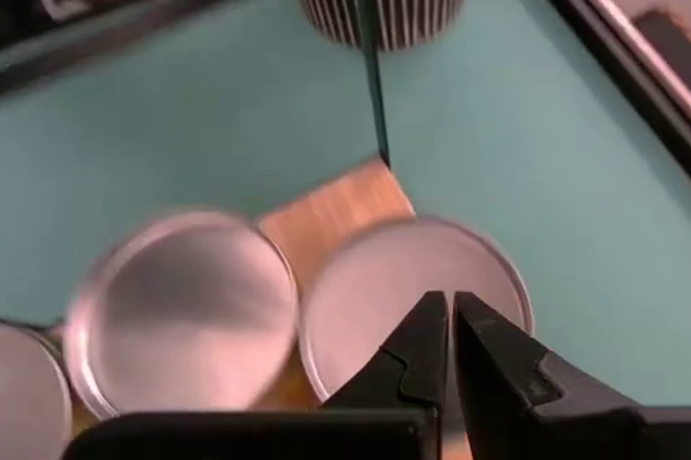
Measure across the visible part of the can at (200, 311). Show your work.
Real size ~ 6.5 cm
Opposite edges: (65, 321), (297, 304)
Apparent size = sqrt((297 - 65)**2 + (321 - 304)**2) = 233 px
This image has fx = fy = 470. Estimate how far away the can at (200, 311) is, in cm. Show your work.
Depth = focal length * real size / apparent size = 470 * 6.5 / 233 = 13.1 cm
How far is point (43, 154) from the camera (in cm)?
30.9
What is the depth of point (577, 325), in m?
0.269
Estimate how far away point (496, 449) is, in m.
0.071
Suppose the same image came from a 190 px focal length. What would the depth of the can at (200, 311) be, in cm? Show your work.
Depth = focal length * real size / apparent size = 190 * 6.5 / 233 = 5.3 cm
